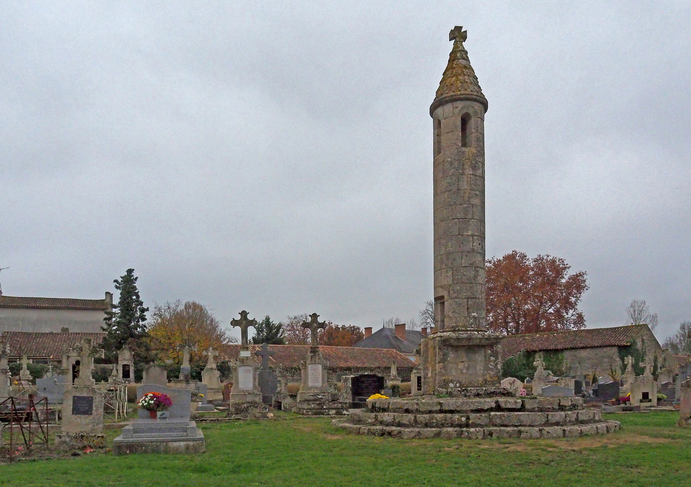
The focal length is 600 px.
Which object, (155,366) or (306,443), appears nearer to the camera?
(306,443)

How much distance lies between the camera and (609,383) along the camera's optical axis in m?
27.8

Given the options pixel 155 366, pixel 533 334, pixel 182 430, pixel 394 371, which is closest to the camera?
pixel 182 430

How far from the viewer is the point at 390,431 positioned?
12.8m

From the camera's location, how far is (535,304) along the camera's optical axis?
157 feet

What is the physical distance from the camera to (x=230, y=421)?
19.1 metres

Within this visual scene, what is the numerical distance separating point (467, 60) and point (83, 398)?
12642mm

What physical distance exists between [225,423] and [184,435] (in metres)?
6.88

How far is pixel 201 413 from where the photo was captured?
21203mm

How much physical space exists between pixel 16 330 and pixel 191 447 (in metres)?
47.8

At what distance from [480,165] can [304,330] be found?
54875 millimetres

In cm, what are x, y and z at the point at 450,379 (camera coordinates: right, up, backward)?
(253, -325, -1443)

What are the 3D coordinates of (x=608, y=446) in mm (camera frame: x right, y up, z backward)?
(4954, -3820, -11336)

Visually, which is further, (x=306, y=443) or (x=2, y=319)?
(x=2, y=319)

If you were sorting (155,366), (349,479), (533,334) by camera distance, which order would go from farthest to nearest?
(533,334) → (155,366) → (349,479)

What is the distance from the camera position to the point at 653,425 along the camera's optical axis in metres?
15.9

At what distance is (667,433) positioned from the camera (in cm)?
1378

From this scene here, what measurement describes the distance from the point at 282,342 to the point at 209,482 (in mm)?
52779

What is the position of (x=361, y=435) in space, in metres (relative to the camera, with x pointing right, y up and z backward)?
(0.36, -4.22, -13.20)

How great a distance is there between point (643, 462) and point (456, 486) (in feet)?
12.4

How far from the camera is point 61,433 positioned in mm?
12195

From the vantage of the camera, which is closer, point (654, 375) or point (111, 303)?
point (654, 375)

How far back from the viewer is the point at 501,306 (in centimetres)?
4738
